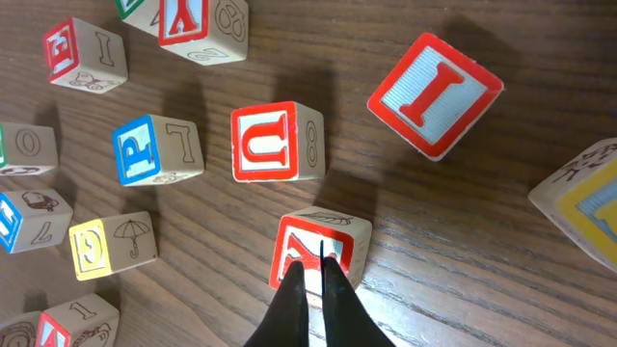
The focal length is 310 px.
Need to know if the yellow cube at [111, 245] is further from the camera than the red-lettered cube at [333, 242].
Yep
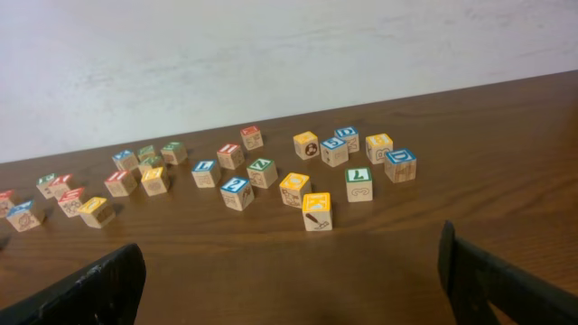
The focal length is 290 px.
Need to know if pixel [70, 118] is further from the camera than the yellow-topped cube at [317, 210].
Yep
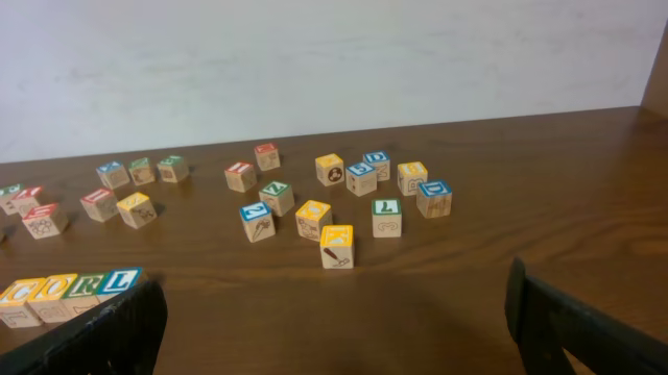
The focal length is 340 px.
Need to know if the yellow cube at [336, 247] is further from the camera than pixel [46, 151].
Nope
